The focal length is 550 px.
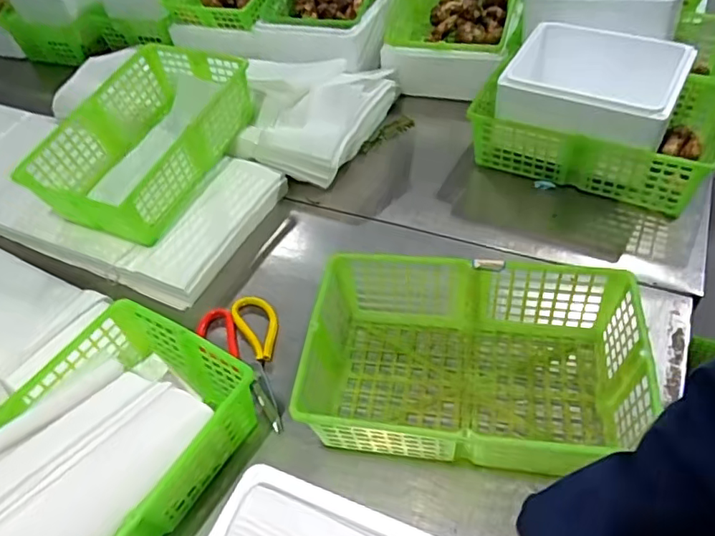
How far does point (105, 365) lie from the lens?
623mm

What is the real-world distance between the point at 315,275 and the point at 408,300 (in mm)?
147

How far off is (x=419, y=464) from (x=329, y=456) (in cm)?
9.9

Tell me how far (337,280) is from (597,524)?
421 mm

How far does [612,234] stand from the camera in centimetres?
77.0

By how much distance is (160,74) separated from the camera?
0.945 m

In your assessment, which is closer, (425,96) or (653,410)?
(653,410)

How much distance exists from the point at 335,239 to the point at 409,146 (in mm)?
249

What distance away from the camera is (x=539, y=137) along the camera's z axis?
78.1cm

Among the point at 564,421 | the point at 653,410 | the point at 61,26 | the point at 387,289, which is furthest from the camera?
the point at 61,26

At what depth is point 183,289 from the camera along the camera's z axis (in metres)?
0.761

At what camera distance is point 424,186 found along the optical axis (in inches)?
39.48

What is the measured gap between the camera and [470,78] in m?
0.960

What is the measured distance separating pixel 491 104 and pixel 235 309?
512mm

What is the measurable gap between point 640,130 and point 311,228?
1.523 ft

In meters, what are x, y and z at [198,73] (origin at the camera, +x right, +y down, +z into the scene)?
(-0.267, -0.327, 0.929)

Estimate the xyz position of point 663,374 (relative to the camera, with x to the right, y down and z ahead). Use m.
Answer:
(0.349, 0.121, 0.631)

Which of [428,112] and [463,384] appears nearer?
[463,384]

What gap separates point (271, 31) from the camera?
3.359 ft

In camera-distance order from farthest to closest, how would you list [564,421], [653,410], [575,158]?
[575,158], [564,421], [653,410]

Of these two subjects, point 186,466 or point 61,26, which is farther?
point 61,26

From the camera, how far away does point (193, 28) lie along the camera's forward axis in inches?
43.30

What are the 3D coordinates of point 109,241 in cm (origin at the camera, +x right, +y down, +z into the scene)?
(-36.4, -3.8, 81.3)
